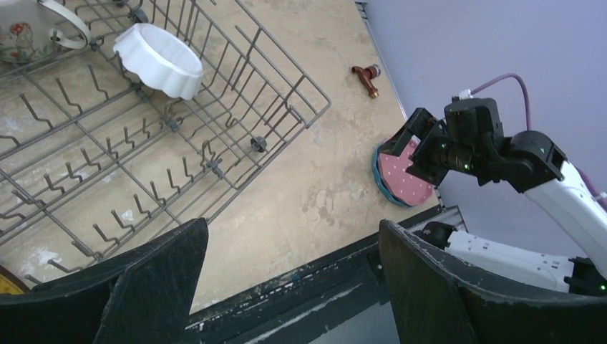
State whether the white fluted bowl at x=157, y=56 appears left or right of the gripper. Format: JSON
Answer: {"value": "left"}
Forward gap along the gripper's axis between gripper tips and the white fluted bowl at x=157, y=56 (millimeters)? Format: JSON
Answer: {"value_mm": 344}
